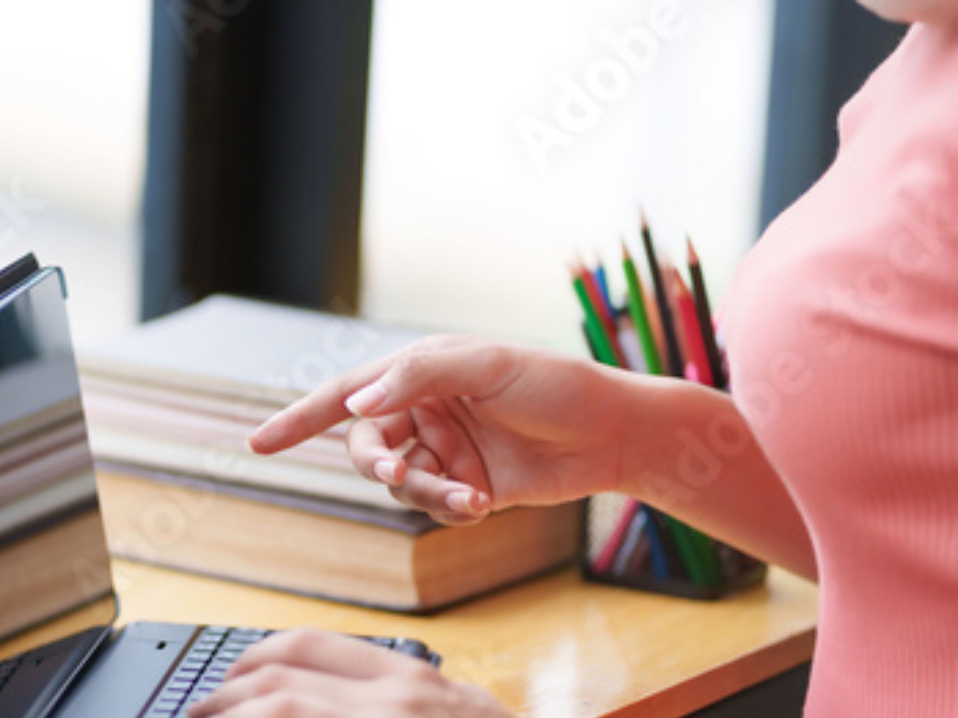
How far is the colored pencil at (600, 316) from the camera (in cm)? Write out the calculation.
Edges: (583, 263), (610, 366)
Actual size across the line of sight ≈ 5.0 cm
Size in pixels = √((610 − 583)² + (366 − 263)²) = 106 px
Focal length ≈ 3750 px
Distance = focal length × actual size ÷ size in pixels = 3750 × 5.0 ÷ 106 = 176.9 cm
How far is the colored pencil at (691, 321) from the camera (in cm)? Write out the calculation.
Edges: (674, 271), (701, 384)
Actual size across the line of sight ≈ 5.3 cm
Size in pixels = √((701 − 674)² + (384 − 271)²) = 116 px
Distance = focal length × actual size ÷ size in pixels = 3750 × 5.3 ÷ 116 = 171.3 cm
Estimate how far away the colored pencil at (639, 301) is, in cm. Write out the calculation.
Edges: (622, 243), (657, 375)
Actual size across the line of sight ≈ 6.3 cm
Size in pixels = √((657 − 622)² + (375 − 243)²) = 137 px
Distance = focal length × actual size ÷ size in pixels = 3750 × 6.3 ÷ 137 = 172.4 cm
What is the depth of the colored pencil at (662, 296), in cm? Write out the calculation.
Edges: (644, 216), (677, 377)
Actual size across the line of sight ≈ 7.6 cm
Size in pixels = √((677 − 644)² + (377 − 216)²) = 164 px
Distance = focal length × actual size ÷ size in pixels = 3750 × 7.6 ÷ 164 = 173.8 cm
